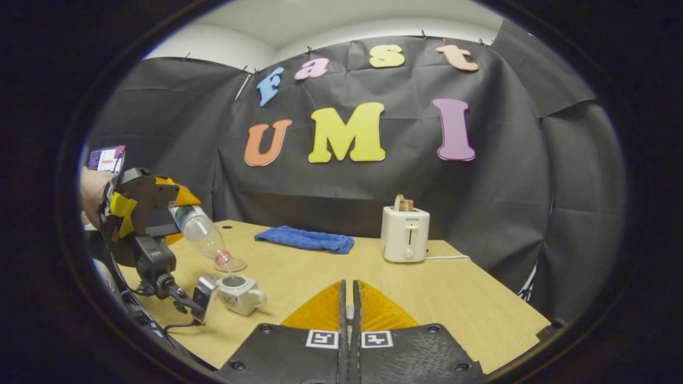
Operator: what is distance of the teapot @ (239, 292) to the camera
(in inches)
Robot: Roughly 7.1 in from the viewpoint.
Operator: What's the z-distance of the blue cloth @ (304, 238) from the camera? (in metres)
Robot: It's 0.613 m away.
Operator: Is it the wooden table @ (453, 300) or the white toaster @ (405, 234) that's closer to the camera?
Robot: The wooden table is closer to the camera.
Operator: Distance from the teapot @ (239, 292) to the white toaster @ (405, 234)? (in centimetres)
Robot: Somewhere around 39.8 cm.
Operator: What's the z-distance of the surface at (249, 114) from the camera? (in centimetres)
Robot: Estimated at 98.4 cm.
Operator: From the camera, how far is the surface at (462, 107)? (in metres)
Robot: About 0.510 m.
